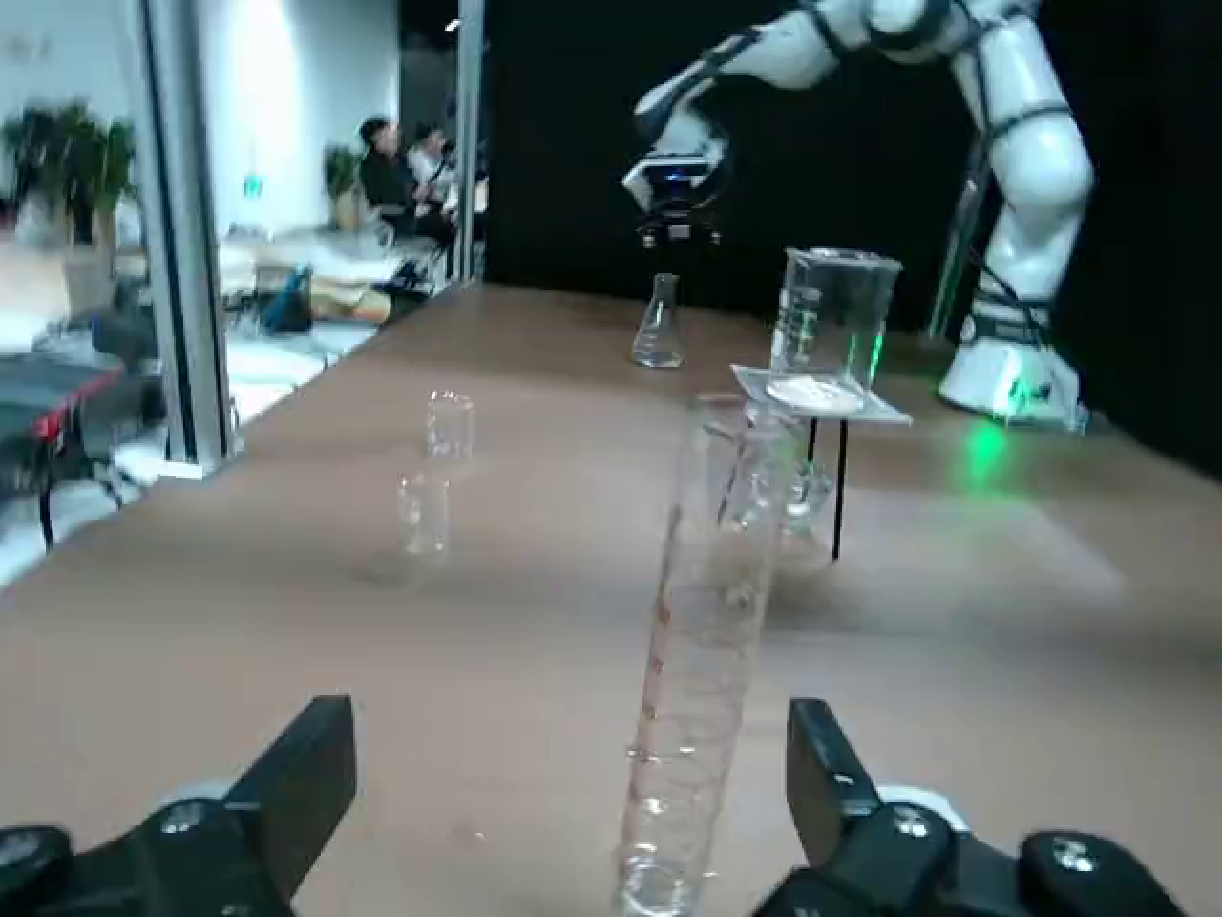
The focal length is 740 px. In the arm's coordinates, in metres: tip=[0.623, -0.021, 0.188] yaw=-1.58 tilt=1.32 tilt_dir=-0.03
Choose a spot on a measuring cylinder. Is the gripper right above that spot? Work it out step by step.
Measuring cylinder: at (695, 669)
Spot straight below the gripper: below the image
Offset right in the image ≈ 0.033 m
Offset up in the image ≈ 0.048 m
Image right, in the arm's axes = (cos(yaw), sin(yaw)) = (cos(-1.58), sin(-1.58)) = (-0.009, -1.000)
Image up, in the arm's axes = (-sin(yaw), cos(yaw)) = (1.000, -0.009)
Move = offset right × image right + offset up × image up = 0.033 × (-0.009, -1.000) + 0.048 × (1.000, -0.009) = (0.048, -0.033) m
New position = tip + move = (0.623, -0.021) + (0.048, -0.033) = (0.671, -0.054) m
Length of the move = √(0.048² + (-0.033)²) = 0.058 m
Lined up (within 0.02 m)? 0.058 ≥ 0.02, so no
